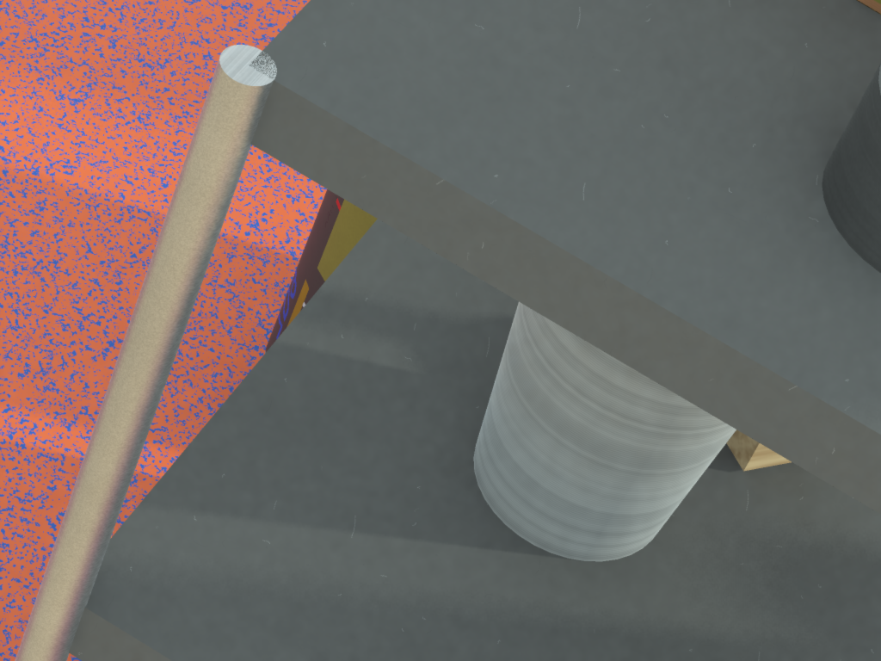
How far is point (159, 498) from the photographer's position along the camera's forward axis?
75.9cm

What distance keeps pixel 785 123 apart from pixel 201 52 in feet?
1.75

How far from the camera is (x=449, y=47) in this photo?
2.087 ft

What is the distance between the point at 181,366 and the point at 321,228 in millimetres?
79

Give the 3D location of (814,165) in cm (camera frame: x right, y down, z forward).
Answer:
(7.6, -3.3, 64.5)

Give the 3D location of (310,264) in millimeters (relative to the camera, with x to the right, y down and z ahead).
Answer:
(-42, -21, 1013)

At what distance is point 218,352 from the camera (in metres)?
1.06

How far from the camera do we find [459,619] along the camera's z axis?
2.500 ft

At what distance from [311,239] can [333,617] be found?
0.28 meters

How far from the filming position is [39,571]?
974 millimetres

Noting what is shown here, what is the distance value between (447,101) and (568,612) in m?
0.19

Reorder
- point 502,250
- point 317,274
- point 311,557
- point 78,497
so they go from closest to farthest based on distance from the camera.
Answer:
point 502,250 < point 78,497 < point 311,557 < point 317,274

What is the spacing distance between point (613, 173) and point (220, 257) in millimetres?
476

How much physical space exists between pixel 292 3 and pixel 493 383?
402mm

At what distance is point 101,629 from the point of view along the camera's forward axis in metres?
0.73

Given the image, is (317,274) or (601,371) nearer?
(601,371)

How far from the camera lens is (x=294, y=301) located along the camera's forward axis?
1.03m

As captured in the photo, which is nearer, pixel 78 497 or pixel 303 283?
pixel 78 497

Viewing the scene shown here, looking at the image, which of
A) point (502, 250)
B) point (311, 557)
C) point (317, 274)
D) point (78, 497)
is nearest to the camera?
point (502, 250)

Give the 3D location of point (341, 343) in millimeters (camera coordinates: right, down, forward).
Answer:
(-25, 3, 812)

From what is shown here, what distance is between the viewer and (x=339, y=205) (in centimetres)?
99.0

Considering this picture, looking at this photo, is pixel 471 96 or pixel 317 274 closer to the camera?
pixel 471 96

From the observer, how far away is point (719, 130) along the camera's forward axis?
0.64m
